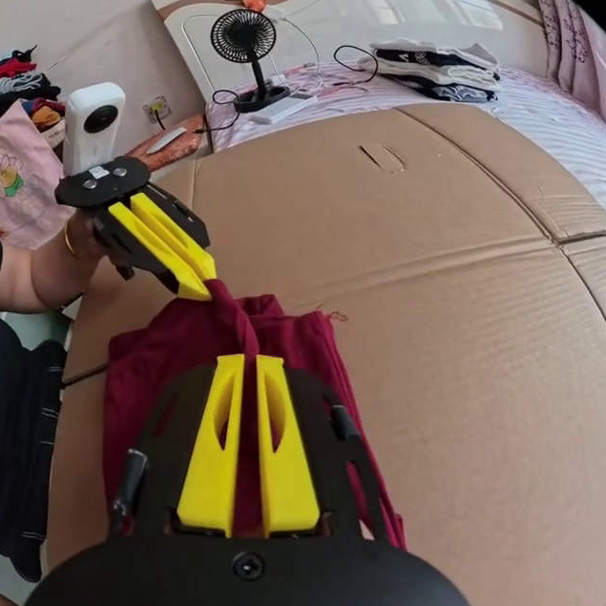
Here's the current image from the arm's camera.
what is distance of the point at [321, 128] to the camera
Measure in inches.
Approx. 26.9 inches.
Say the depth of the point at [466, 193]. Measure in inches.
Approx. 17.4 inches.
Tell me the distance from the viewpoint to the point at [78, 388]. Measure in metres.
Approx. 0.343 metres.
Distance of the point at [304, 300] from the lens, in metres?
Approx. 0.350 metres.
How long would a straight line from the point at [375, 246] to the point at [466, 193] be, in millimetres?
Approx. 239 millimetres.
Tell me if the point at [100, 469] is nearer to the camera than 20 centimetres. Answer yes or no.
No.
